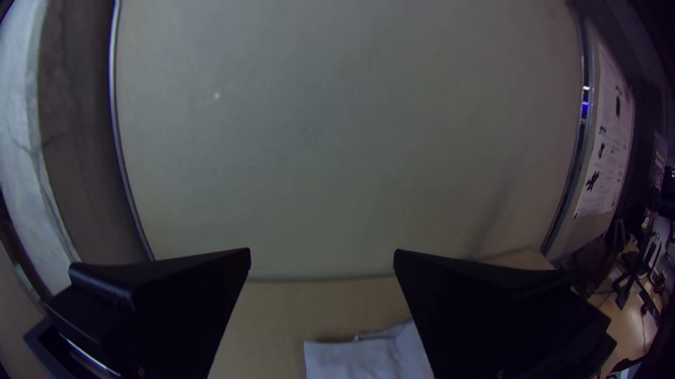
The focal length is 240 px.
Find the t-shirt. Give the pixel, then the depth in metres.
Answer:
(363, 356), 0.405 metres

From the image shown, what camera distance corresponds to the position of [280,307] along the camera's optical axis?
52.2 centimetres

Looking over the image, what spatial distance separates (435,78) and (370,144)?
0.215 meters

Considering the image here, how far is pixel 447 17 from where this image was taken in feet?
1.181

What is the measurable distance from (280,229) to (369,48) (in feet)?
1.452

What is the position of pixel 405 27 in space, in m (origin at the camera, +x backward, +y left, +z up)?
(-0.374, -0.162, 0.325)

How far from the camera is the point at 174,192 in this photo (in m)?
0.490

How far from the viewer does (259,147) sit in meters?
0.474

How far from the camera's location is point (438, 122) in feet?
1.617

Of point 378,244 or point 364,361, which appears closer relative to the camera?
point 364,361

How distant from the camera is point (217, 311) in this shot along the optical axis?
7.2 centimetres

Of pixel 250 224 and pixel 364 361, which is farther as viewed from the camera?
pixel 250 224

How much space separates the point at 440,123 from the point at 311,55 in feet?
1.048

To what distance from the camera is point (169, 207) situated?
19.88 inches

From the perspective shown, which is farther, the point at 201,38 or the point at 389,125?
the point at 389,125

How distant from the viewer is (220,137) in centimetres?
44.9

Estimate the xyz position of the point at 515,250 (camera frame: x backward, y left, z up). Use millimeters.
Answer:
(-698, -745, -224)

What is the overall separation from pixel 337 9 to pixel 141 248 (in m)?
0.768
